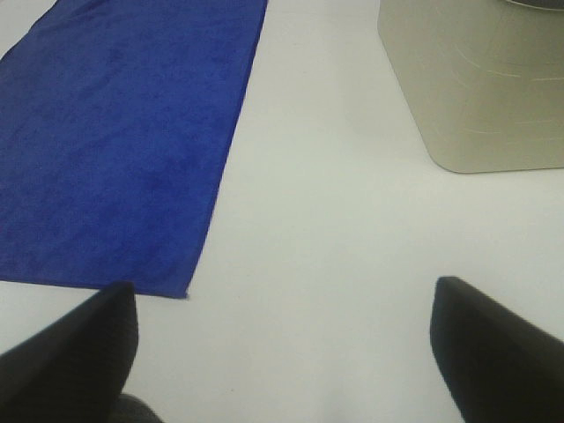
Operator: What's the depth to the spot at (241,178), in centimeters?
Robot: It's about 48.2 centimeters away.
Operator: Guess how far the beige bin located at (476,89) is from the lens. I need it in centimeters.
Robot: The camera is 37.7 centimeters from the beige bin located at (476,89).
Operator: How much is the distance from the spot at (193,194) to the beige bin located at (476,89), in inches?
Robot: I get 11.2 inches.
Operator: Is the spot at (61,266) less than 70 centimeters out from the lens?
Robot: Yes
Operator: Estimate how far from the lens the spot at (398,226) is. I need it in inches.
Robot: The camera is 17.4 inches from the spot at (398,226).
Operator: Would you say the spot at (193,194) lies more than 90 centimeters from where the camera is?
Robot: No
